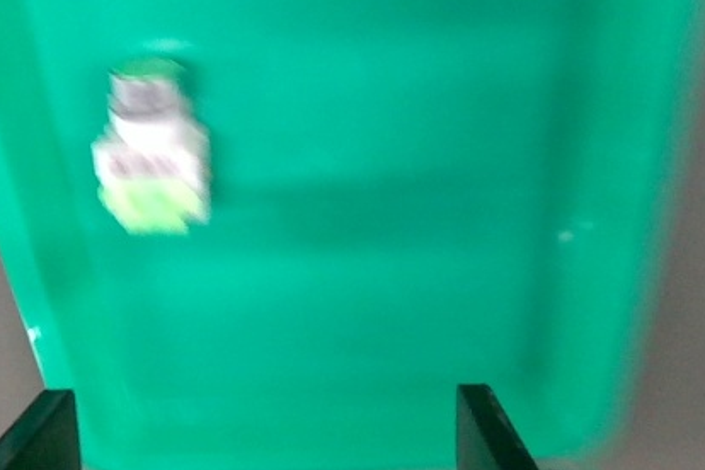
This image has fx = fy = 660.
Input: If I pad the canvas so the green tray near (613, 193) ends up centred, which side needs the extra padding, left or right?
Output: Right.
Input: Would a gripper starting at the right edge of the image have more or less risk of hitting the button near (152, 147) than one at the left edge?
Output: Less.
